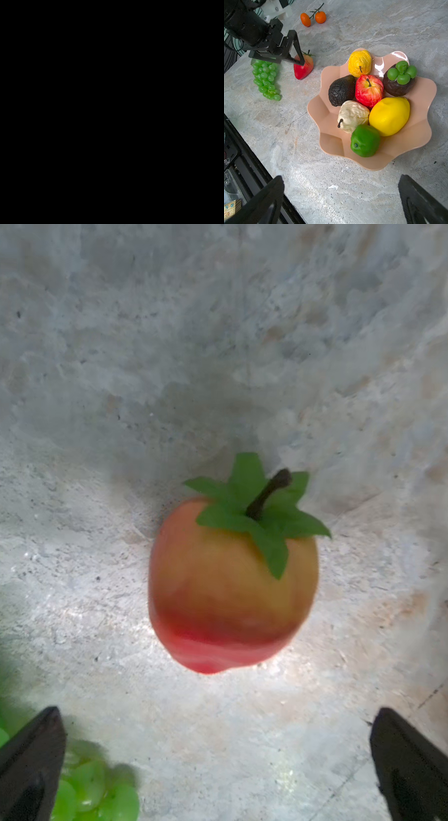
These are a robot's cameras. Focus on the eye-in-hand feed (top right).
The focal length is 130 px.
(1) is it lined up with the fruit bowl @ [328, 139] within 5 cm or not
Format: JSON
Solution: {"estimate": false}
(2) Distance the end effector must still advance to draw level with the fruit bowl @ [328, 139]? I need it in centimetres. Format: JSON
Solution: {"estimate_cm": 14.4}
